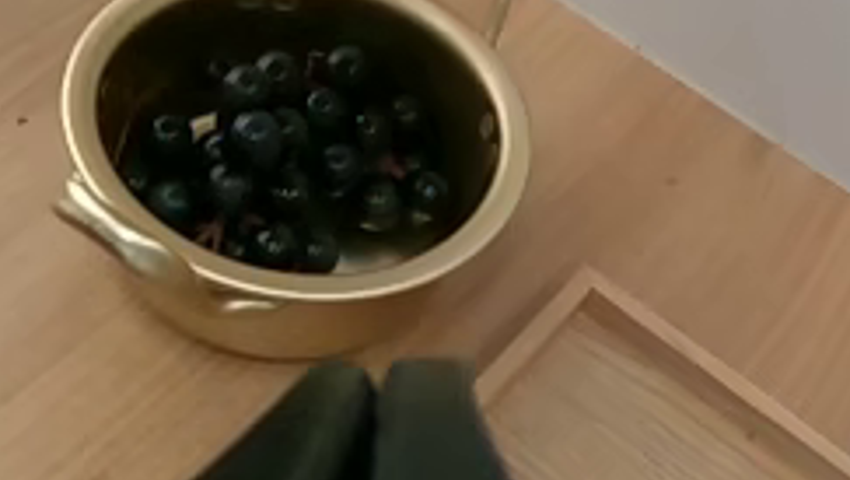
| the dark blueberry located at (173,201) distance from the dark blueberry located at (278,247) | 0.04 metres |
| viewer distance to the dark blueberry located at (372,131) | 0.52 metres |
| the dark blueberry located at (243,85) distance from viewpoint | 0.49 metres |
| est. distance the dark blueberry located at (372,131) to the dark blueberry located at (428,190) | 0.03 metres |
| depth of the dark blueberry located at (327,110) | 0.51 metres |
